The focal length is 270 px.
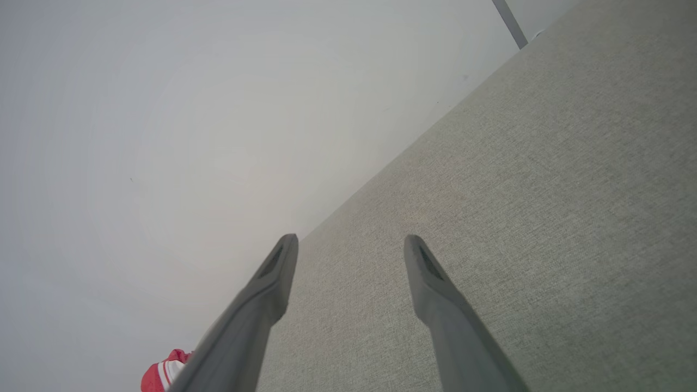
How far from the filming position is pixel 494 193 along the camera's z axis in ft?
0.69

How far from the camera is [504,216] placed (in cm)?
19.3

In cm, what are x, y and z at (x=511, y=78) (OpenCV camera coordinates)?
(18.4, -13.1, 29.8)

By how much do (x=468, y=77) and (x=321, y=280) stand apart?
449 mm

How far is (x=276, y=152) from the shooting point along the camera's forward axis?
0.57 metres

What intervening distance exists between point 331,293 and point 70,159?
2.173ft

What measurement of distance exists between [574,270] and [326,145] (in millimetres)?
479

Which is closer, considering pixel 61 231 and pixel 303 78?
pixel 303 78

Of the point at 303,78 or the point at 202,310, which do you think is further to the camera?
the point at 202,310

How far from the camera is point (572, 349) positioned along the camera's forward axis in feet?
0.42

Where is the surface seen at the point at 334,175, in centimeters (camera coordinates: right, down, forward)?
(-3.0, -4.6, 60.8)

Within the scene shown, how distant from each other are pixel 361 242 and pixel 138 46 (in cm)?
51.4

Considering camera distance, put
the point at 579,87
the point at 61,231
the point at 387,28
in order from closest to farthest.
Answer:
the point at 579,87 → the point at 387,28 → the point at 61,231

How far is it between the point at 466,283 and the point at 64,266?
102.3 centimetres

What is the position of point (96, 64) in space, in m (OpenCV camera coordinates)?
(-0.454, -0.237, 0.465)

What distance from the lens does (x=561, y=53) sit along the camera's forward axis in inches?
10.29

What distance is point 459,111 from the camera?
342mm

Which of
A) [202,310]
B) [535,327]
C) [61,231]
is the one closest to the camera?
[535,327]

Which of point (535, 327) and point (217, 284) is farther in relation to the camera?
point (217, 284)

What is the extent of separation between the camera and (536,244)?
0.17 m

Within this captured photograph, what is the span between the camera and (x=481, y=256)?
0.621ft

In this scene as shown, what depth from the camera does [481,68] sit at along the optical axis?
1.619 ft

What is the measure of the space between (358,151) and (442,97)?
0.20 m
